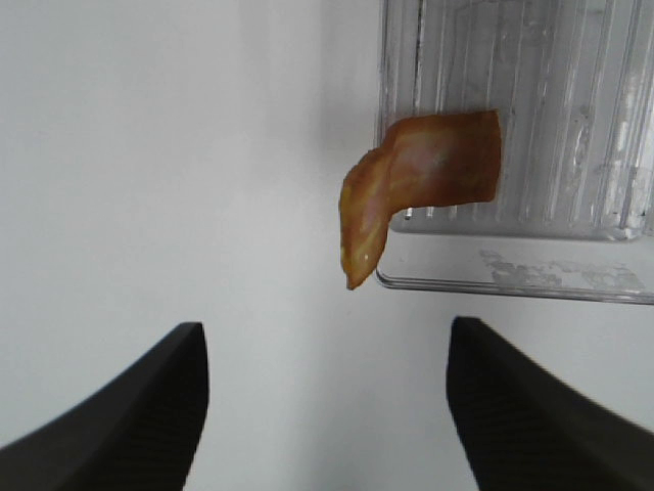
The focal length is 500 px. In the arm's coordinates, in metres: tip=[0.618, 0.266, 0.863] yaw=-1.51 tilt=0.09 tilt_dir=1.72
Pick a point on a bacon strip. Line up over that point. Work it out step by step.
Bacon strip: pixel (434, 161)
Going straight down, the gripper lands at: (336, 267)
Gap right in the picture ≈ 0.040 m
Gap up in the picture ≈ 0.017 m
Picture right, in the arm's axes = (cos(yaw), sin(yaw)) = (cos(-1.51), sin(-1.51)) = (0.061, -0.998)
Picture up, in the arm's axes = (-sin(yaw), cos(yaw)) = (0.998, 0.061)
Move = gap right × picture right + gap up × picture up = 0.040 × (0.061, -0.998) + 0.017 × (0.998, 0.061) = (0.019, -0.039) m
New position = tip + move = (0.618, 0.266) + (0.019, -0.039) = (0.637, 0.227) m
Distance to move = √(0.019² + (-0.039)²) = 0.043 m
Already lined up (within 0.02 m)? 0.043 ≥ 0.02, so no
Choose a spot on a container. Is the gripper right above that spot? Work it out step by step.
Container: pixel (564, 67)
Going straight down, the gripper lands at: (336, 267)
Gap right in the picture ≈ 0.091 m
Gap up in the picture ≈ 0.060 m
Picture right, in the arm's axes = (cos(yaw), sin(yaw)) = (cos(-1.51), sin(-1.51)) = (0.061, -0.998)
Picture up, in the arm's axes = (-sin(yaw), cos(yaw)) = (0.998, 0.061)
Move = gap right × picture right + gap up × picture up = 0.091 × (0.061, -0.998) + 0.060 × (0.998, 0.061) = (0.065, -0.087) m
New position = tip + move = (0.618, 0.266) + (0.065, -0.087) = (0.683, 0.179) m
Distance to move = √(0.065² + (-0.087)²) = 0.109 m
Lined up (within 0.02 m)? 0.109 ≥ 0.02, so no
